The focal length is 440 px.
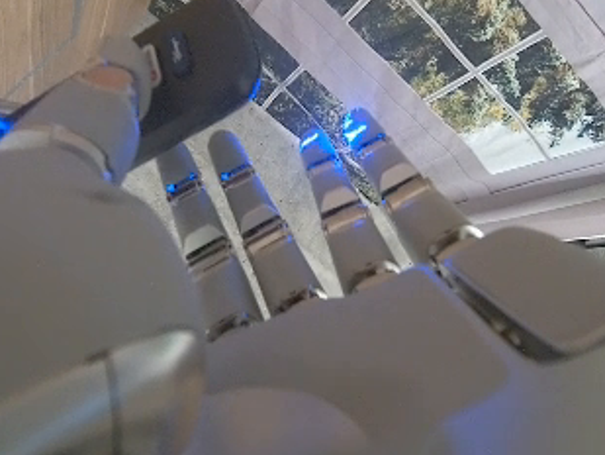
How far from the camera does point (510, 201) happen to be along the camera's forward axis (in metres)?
0.878

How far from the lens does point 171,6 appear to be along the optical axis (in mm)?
913

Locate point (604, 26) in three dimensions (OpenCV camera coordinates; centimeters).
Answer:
(37.7, -23.2, 54.0)

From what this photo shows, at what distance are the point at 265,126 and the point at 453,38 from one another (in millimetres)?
538

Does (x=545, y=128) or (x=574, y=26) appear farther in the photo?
(x=545, y=128)

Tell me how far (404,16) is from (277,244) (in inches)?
25.34

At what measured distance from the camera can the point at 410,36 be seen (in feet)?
2.271

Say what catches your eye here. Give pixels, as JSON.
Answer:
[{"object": "remote", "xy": [190, 69]}]

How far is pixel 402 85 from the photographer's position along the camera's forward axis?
30.81 inches

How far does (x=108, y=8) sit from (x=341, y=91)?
0.448 meters

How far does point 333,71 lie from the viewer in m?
0.840

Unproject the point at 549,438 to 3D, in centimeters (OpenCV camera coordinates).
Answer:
(2.9, 2.3, 5.5)

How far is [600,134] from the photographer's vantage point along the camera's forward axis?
0.660 m

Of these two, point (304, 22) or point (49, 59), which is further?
point (304, 22)

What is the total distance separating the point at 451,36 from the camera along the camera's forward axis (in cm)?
65.7

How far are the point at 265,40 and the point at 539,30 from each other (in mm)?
499

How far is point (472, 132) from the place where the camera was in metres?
0.787

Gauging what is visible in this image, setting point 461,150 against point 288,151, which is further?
point 288,151
